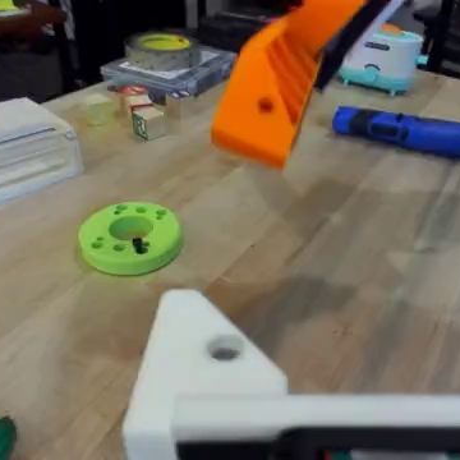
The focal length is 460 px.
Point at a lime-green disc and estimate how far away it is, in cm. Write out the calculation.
Pixel: (119, 254)
Edges: (81, 248), (179, 229)
Span in pixels = √((179 - 81)² + (248 - 229)²) = 100 px
True span ≈ 8.3 cm
Distance = focal length × true span / span in pixels = 460 × 8.3 / 100 = 38.2 cm
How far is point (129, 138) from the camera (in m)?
0.59
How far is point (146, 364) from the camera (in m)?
0.13
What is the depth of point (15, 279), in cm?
38.2
